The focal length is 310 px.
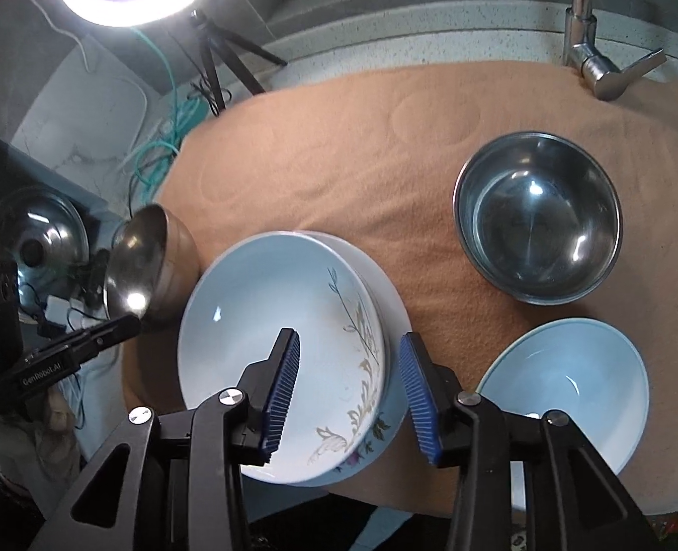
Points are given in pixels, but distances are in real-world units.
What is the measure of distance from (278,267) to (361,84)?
0.237 meters

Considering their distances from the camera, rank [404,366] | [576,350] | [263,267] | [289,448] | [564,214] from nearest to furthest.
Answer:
[404,366], [576,350], [564,214], [289,448], [263,267]

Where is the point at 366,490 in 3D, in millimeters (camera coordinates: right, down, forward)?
(20, 170, 201)

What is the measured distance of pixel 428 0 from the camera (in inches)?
11.57

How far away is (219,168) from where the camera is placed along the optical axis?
1.204 feet

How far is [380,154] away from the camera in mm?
269

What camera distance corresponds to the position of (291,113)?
1.119 ft

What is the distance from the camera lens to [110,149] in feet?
1.588

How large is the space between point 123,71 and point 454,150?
71.3cm

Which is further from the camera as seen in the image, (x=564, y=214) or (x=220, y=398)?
(x=564, y=214)

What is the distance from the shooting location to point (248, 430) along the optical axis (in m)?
0.071

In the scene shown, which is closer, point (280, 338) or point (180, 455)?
point (180, 455)

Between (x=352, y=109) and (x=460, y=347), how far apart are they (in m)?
0.262

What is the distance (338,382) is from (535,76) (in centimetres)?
34.3

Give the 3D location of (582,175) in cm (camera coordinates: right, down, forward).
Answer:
(15.6, -6.2, 14.6)

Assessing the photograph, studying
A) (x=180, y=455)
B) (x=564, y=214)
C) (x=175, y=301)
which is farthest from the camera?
(x=175, y=301)

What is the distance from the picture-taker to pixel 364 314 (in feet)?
0.622

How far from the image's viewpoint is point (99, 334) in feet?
0.582

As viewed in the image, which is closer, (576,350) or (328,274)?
(576,350)

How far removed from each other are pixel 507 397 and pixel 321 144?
0.932 ft

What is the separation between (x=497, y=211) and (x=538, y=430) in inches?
6.10

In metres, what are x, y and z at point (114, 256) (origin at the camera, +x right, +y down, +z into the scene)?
(-0.278, -0.020, 0.310)

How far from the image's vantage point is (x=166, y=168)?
1.640 feet
